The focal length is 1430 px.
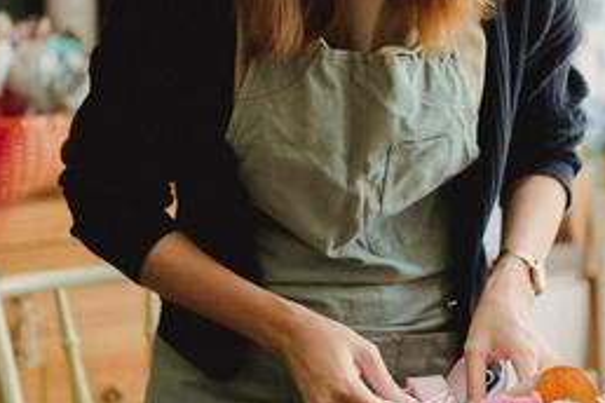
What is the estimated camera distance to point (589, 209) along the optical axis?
383 cm

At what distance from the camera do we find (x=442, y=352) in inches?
64.2

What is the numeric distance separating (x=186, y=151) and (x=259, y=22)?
6.5 inches

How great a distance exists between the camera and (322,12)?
1.57m

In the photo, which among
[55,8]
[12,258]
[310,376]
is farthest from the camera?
[55,8]

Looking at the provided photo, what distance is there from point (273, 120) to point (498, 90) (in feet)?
0.88

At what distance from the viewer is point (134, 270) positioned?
1526mm

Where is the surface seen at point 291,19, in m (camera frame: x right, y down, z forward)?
(-0.01, -0.19, 1.49)

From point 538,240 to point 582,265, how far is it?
2236mm

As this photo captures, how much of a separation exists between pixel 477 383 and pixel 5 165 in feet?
4.21

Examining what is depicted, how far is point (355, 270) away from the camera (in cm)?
158

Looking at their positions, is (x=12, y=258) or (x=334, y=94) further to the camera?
(x=12, y=258)

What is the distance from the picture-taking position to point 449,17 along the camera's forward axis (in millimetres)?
1552

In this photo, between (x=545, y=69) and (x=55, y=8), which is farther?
(x=55, y=8)

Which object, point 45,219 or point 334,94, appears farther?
point 45,219

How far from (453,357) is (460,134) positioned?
26cm

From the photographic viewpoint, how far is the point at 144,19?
151 cm

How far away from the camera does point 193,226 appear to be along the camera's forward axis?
5.18 ft

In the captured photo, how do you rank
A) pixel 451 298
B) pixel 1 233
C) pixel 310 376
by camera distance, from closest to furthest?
1. pixel 1 233
2. pixel 310 376
3. pixel 451 298

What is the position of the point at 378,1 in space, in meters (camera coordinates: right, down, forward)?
(0.09, -0.23, 1.60)

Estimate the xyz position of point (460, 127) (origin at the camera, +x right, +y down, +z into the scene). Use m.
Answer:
(0.18, -0.08, 1.59)

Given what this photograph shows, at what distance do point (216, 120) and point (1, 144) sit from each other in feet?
4.31

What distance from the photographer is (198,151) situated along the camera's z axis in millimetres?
1553
